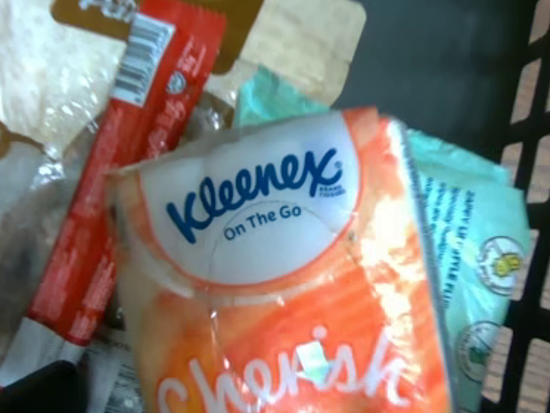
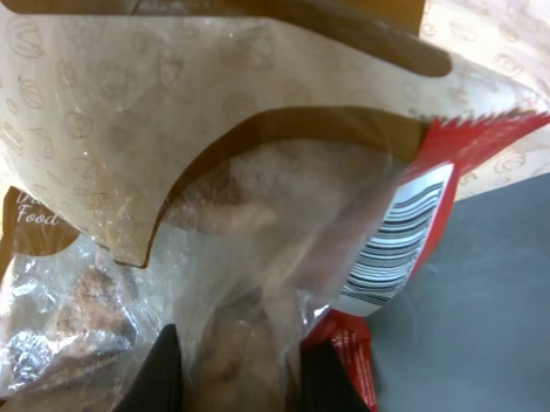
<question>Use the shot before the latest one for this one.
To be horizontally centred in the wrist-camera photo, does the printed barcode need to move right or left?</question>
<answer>Right.</answer>
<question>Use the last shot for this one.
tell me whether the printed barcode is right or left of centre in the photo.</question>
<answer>Right.</answer>
